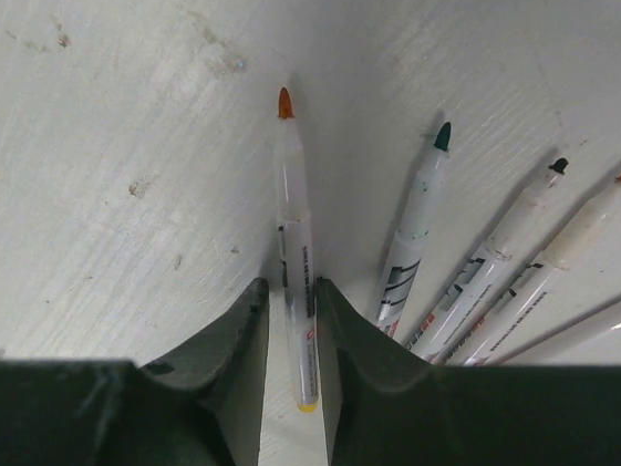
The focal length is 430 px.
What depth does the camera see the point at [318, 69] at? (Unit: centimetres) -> Approximately 10.6 cm.
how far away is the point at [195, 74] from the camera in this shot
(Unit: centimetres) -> Approximately 10.7 cm.
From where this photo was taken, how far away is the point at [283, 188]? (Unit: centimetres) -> Approximately 12.3 cm.
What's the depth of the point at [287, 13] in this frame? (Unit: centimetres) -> Approximately 9.8 cm.
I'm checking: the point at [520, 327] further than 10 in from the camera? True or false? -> False.
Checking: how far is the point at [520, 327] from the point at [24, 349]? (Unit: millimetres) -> Approximately 198 mm.
